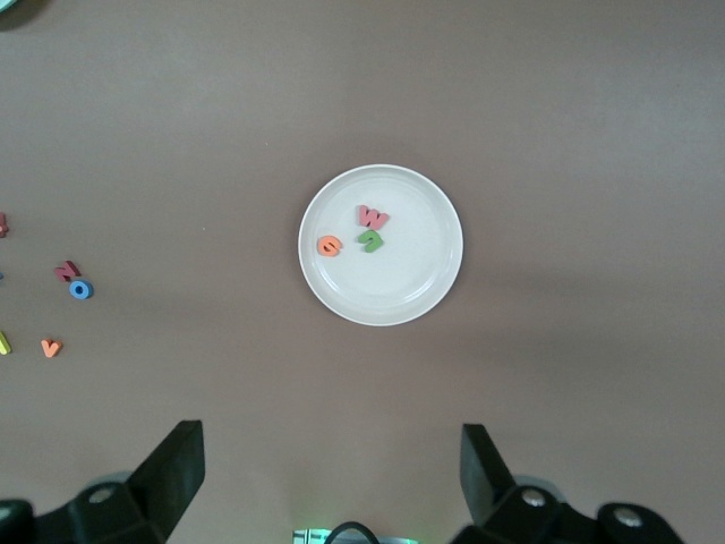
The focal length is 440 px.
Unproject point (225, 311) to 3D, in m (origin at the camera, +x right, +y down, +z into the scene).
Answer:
(-0.185, 0.050, 0.583)

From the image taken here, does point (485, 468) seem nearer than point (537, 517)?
No

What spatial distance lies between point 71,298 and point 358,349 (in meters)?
0.392

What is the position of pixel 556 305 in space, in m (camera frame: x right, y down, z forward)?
(0.249, 0.041, 0.567)

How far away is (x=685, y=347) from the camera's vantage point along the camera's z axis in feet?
1.892

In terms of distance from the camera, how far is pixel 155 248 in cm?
56.3

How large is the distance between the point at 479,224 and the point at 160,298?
1.400 ft

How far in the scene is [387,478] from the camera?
0.644 metres

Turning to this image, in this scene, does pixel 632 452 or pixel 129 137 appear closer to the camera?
pixel 129 137

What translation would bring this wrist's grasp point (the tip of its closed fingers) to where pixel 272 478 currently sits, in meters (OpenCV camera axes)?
(-0.128, 0.246, 0.486)

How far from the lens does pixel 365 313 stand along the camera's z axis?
22.14 inches

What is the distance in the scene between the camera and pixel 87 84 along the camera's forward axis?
1.687ft

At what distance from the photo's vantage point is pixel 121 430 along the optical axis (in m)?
0.636

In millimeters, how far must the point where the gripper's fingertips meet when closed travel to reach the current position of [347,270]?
399

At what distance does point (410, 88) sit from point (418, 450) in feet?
1.591

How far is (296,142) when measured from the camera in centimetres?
52.4

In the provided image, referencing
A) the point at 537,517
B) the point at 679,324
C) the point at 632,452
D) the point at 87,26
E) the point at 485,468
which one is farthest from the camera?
the point at 632,452

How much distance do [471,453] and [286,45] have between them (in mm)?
498

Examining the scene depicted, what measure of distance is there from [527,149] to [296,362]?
401mm

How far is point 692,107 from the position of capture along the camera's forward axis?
1.648 feet

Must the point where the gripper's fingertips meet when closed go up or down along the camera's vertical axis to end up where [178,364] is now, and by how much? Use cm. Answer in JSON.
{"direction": "down", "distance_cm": 6.6}

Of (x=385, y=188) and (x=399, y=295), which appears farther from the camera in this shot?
(x=399, y=295)

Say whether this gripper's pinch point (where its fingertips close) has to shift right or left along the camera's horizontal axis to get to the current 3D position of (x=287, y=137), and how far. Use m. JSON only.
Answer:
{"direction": "left", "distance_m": 0.083}

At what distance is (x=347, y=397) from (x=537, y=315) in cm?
27.9

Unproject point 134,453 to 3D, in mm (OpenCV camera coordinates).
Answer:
(-344, 268, 646)

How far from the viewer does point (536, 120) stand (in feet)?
1.675

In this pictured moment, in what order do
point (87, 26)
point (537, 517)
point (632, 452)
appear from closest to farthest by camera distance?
1. point (537, 517)
2. point (87, 26)
3. point (632, 452)
